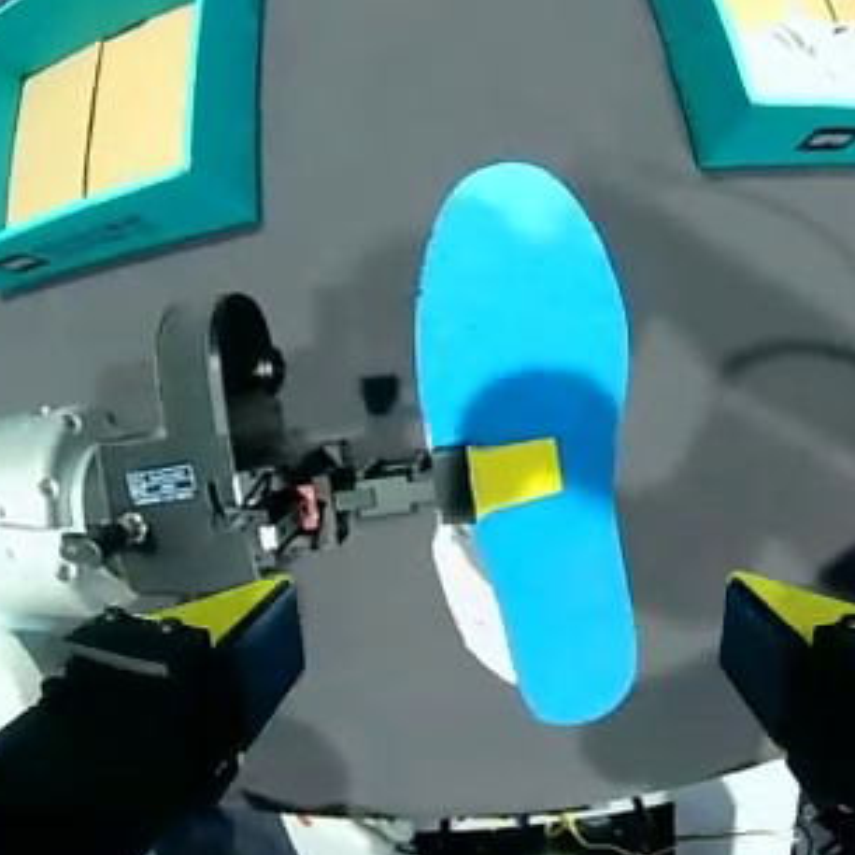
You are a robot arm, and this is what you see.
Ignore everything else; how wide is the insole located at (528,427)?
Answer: 7.6 centimeters
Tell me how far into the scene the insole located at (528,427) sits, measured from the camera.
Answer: 23.4 centimeters
